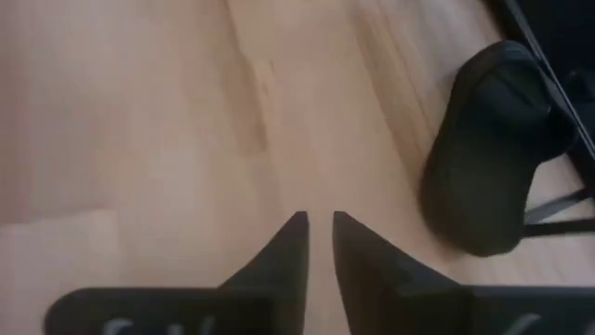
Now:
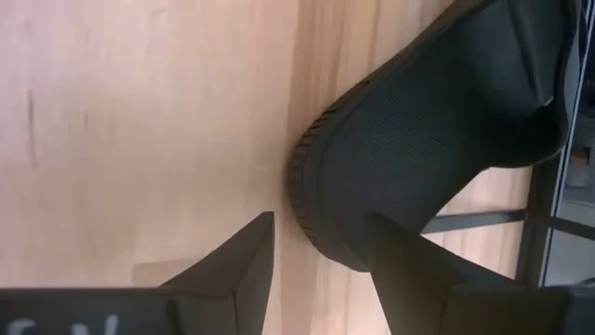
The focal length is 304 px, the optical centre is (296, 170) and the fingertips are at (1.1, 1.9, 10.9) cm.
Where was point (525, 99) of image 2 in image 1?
[533, 114]
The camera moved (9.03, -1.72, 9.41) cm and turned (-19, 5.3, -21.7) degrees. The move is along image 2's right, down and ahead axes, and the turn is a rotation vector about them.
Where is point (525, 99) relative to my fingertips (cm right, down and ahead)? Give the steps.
Match in image 1: (533, 114)
Lens distortion: small
Without the rotation = (533, 114) rotated by (19, -5.3, 21.7) degrees = (527, 102)
Shift in y = 102 − 99 = 3 px, too small to triangulate
Depth by eye ≈ 22.5 cm
Right of the camera ≈ 17.2 cm
Down from the camera ≈ -5.3 cm
Offset = (right, down, depth) − fingertips = (17.2, -5.3, 22.5) − (1.1, 1.9, 10.9) = (16.1, -7.2, 11.6) cm
Between the fingers? no
